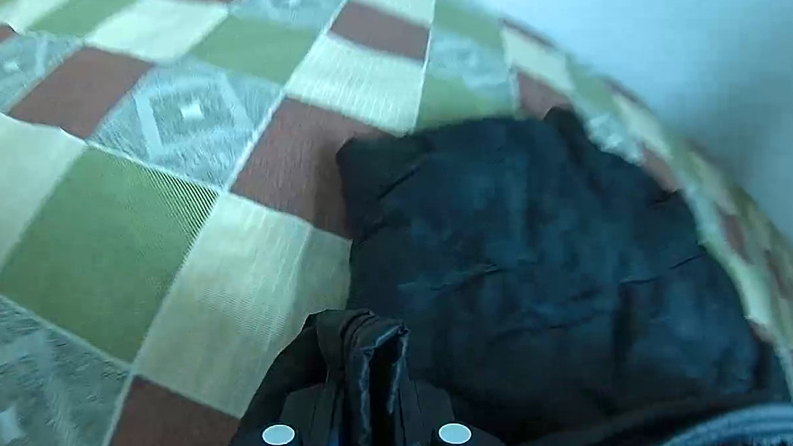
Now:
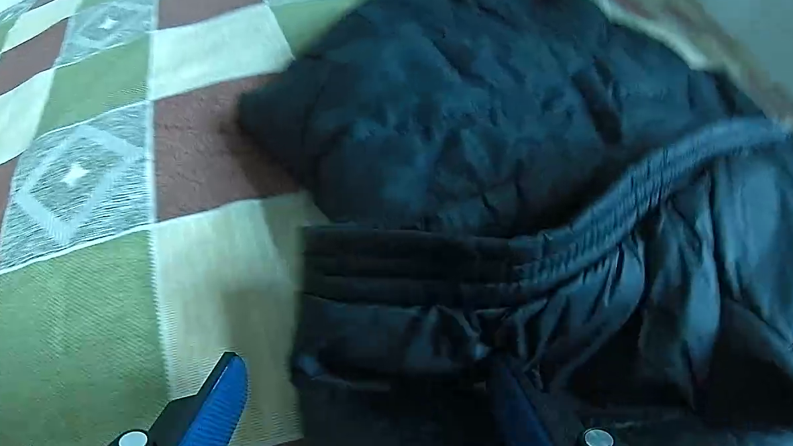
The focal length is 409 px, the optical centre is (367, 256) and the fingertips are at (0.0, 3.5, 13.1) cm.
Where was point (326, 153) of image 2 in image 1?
[382, 226]
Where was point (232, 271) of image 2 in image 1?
[254, 267]
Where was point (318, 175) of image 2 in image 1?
[364, 240]
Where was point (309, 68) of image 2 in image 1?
[413, 150]
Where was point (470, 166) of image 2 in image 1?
[479, 307]
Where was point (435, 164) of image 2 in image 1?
[455, 288]
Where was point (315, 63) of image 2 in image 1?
[420, 150]
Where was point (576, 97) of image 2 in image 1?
[614, 304]
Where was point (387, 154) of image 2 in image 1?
[423, 257]
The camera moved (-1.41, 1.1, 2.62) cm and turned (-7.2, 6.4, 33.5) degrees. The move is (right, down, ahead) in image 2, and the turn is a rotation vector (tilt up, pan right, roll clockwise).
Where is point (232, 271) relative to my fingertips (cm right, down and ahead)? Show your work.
Match in image 1: (254, 267)
Lens distortion: too large to triangulate
Estimated depth: about 16.2 cm
Right of the camera: about -5.6 cm
Down from the camera: about 0.6 cm
Offset = (right, down, depth) - fingertips = (-5.6, 0.6, 16.2) - (0.0, 3.5, 13.1) = (-5.6, -2.9, 3.1) cm
Would closing now pinch that exact spot? no
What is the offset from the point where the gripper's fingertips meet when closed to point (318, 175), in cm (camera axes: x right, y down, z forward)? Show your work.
Match in image 1: (364, 240)
Lens distortion: small
With the camera's turn undone = (364, 240) rotated by (7.2, -6.4, -33.5) degrees = (297, 208)
Shift in y = 208 - 175 = 33 px
Pixels from centre = 208 - 256 = -48 px
Depth = (focal length * move down - pixels from centre * move ahead) / shift = (409 * 1.1 - (-48) * 2.62) / 33 = (449.9 - (-125.76)) / 33 = 575.66 / 33 = 17.4 cm
Right of the camera = (x - centre x) * depth / focal length = (318 - 367) * 17.4 / 409 = -2.1 cm
Down from the camera = (y - centre y) * depth / focal length = (175 - 256) * 17.4 / 409 = -3.4 cm
Offset = (right, down, depth) - fingertips = (-2.1, -3.4, 17.4) - (0.0, 3.5, 13.1) = (-2.1, -6.9, 4.3) cm
Would closing now pinch that exact spot? no
